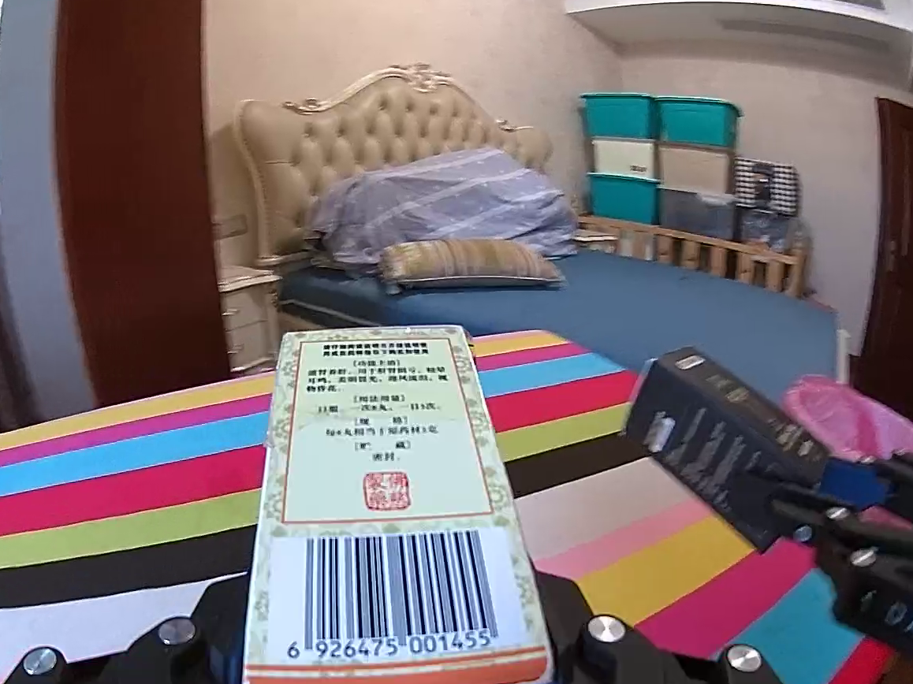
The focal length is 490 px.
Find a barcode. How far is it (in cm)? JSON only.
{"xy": [396, 588], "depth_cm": 8.0}
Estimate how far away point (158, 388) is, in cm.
79.6
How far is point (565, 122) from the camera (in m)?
2.918
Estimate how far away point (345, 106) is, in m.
1.910
